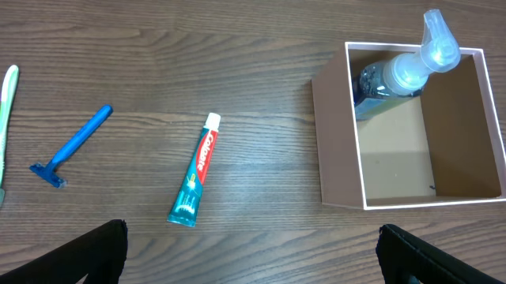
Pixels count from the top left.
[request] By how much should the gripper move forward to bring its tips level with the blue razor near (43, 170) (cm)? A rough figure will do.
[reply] 18cm
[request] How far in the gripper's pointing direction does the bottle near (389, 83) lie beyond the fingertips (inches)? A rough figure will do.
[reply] 8in
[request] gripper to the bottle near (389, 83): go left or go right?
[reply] right
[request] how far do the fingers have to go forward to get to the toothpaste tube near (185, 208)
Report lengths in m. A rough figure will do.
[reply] 0.18m
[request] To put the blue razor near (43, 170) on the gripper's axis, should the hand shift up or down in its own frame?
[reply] down
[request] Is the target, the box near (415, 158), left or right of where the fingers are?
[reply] right
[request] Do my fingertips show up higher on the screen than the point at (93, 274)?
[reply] yes
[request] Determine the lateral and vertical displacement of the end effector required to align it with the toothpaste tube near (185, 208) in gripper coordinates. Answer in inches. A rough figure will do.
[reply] left 3in / down 5in
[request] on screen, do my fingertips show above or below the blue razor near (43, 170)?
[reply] below
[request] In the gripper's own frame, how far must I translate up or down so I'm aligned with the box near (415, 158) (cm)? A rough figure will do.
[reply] down 12cm
